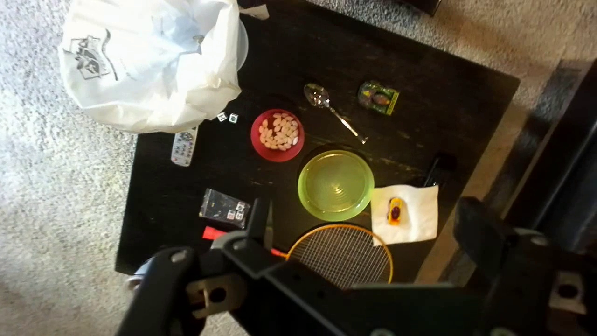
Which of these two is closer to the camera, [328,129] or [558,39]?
[328,129]

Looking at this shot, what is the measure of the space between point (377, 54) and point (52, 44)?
104.4 cm

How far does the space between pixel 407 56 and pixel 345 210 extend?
0.391 metres

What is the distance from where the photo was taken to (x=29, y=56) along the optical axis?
44.08 inches

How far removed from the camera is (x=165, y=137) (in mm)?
820

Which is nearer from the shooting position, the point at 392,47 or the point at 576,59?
the point at 392,47

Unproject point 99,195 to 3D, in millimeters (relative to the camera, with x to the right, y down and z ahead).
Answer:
(-761, 97, 1293)

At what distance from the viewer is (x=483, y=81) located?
0.761m

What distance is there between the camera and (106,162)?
1248mm

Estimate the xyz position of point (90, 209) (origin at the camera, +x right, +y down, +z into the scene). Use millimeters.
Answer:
(-808, 152, 1312)

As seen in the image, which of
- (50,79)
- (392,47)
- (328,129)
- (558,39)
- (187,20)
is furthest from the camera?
(50,79)

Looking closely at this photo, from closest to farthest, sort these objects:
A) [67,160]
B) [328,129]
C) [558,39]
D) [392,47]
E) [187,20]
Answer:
1. [187,20]
2. [392,47]
3. [328,129]
4. [558,39]
5. [67,160]

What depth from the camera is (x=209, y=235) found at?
2.963 ft

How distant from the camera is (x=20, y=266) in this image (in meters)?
1.398

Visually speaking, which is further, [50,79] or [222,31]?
[50,79]

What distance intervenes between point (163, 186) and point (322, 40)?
522 mm

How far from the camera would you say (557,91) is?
1.092 meters

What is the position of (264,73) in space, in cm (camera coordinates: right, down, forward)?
(-8.3, -21.7, 76.7)

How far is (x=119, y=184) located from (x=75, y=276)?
1.578 feet

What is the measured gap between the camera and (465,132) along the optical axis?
79.9 centimetres

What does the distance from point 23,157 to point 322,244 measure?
113.8cm

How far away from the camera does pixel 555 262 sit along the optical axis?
0.349ft

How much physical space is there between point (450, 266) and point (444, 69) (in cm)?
91.4
